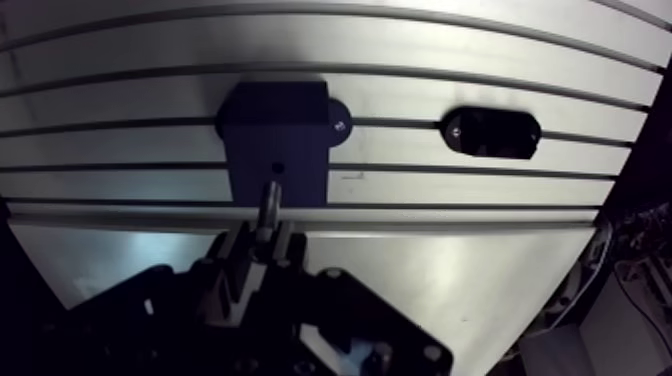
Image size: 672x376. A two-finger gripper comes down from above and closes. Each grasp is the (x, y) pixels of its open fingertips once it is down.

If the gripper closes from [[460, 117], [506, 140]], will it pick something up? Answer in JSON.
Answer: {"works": false, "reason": "finger_hits_object"}

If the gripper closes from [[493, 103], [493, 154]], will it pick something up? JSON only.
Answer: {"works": true}

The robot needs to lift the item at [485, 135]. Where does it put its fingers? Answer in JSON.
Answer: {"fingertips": [[492, 160], [493, 96]]}

